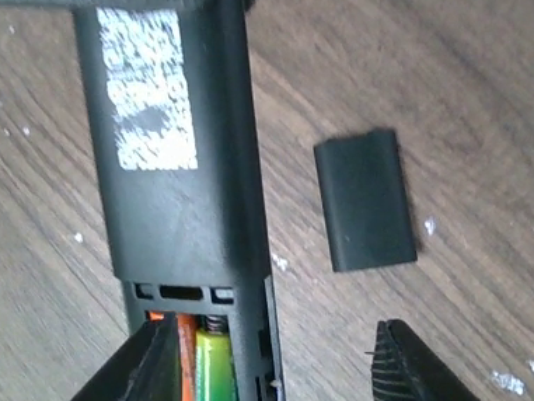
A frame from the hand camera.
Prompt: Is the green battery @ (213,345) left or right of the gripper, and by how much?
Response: 1.8 cm to the left.

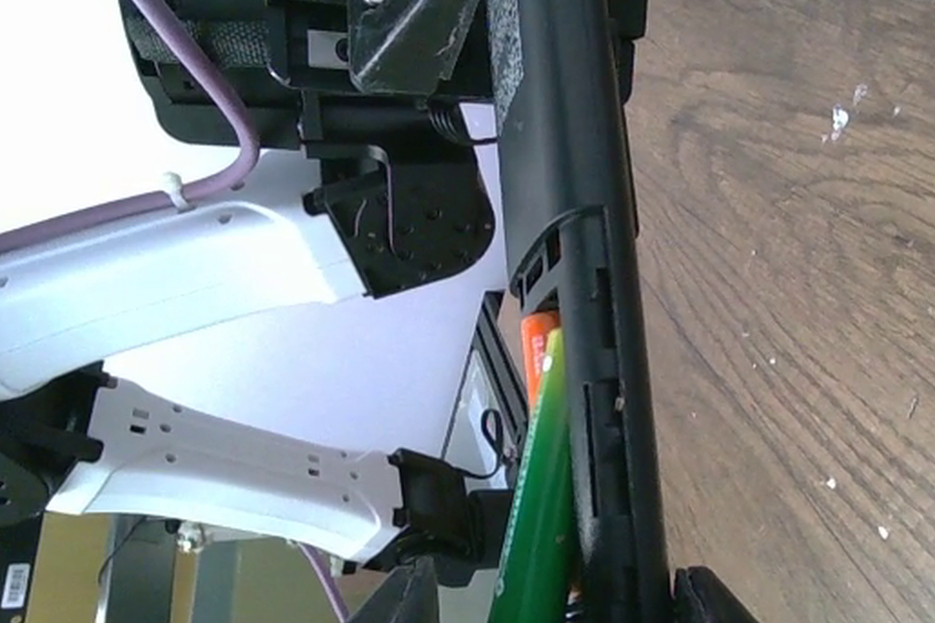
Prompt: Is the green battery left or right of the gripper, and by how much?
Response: 0.7 cm to the left.

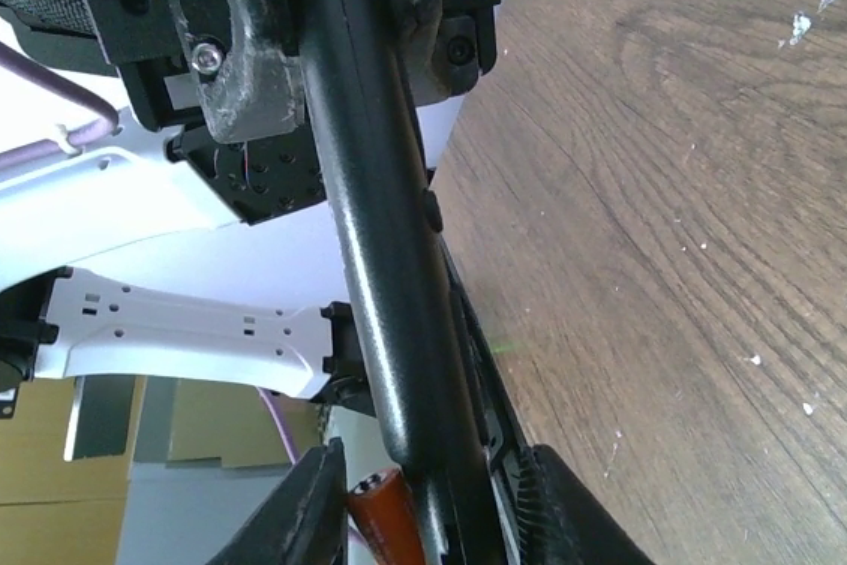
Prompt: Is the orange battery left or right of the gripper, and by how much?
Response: 1.1 cm to the left.

